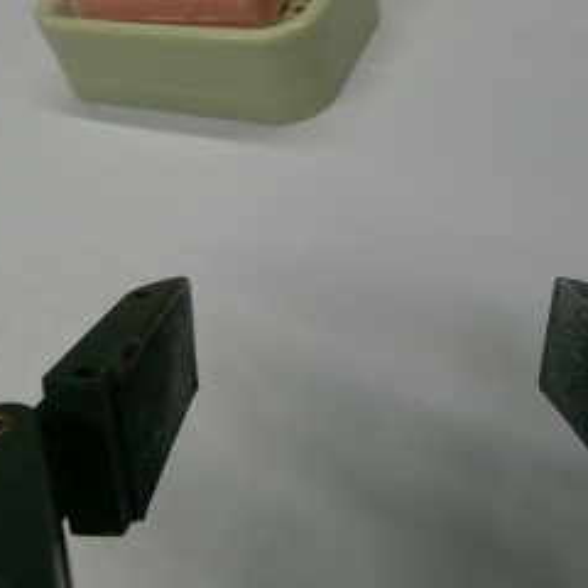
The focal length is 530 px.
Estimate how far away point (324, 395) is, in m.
0.135
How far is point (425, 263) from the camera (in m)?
0.152
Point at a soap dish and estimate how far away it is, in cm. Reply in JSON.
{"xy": [243, 74], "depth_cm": 18.3}
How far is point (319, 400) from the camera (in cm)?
13.4
